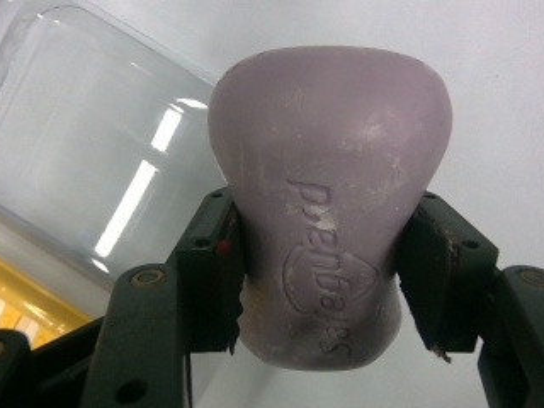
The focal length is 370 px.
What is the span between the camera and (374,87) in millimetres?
66

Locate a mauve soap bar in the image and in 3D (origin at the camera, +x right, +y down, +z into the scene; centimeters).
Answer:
(330, 211), at (1.1, 0.1, 7.0)

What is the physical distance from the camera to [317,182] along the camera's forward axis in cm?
6.7

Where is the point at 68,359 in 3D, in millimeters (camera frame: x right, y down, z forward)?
(-36, 27, 66)

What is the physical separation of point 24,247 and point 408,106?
162 millimetres

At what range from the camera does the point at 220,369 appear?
16.4cm

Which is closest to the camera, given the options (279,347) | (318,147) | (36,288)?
(318,147)

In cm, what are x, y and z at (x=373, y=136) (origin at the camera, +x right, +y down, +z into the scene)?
(1.8, -1.2, 6.4)

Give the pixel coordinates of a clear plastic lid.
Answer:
[79, 160]

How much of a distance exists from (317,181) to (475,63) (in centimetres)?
11.7

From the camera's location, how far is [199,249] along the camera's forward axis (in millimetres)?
70

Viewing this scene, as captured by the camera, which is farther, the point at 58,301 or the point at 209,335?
the point at 58,301

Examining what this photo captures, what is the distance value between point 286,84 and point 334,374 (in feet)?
0.44

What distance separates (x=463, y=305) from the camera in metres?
0.07

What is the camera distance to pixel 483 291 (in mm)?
69

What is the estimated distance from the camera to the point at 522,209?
145 millimetres

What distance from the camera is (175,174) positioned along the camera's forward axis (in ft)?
0.52

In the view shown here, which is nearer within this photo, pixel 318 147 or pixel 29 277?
pixel 318 147

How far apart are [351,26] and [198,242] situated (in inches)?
4.60
